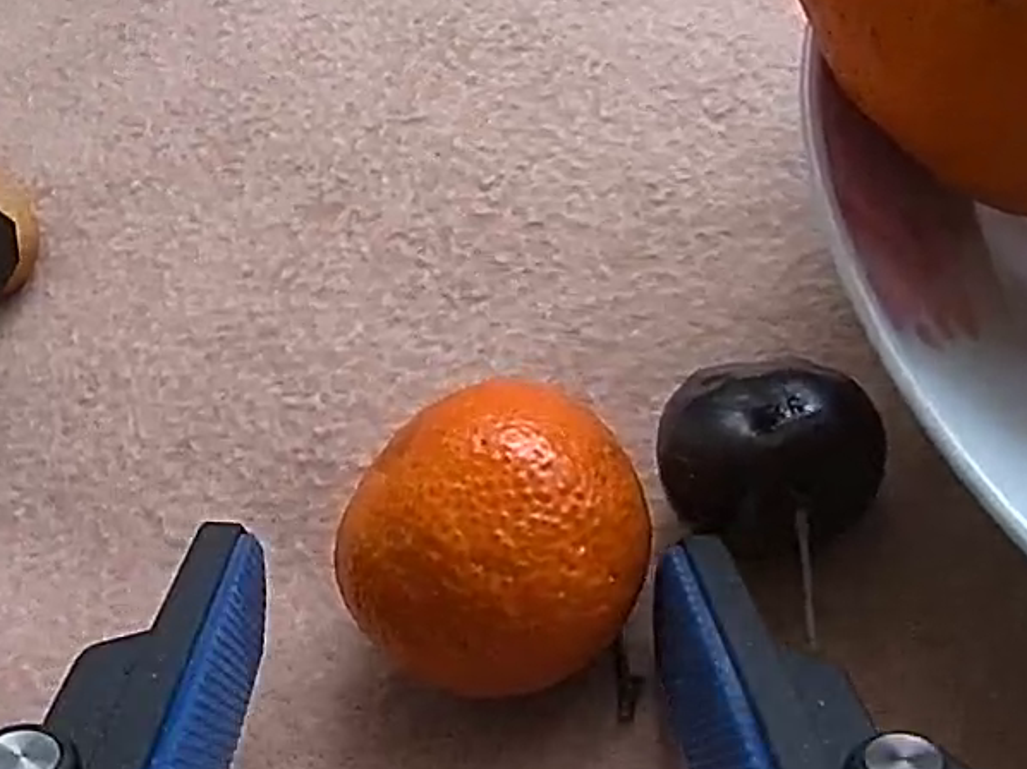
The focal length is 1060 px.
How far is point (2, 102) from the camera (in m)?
0.23
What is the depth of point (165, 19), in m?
0.23
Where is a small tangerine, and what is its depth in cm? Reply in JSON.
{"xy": [493, 538], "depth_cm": 10.7}
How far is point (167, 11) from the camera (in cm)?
23.2
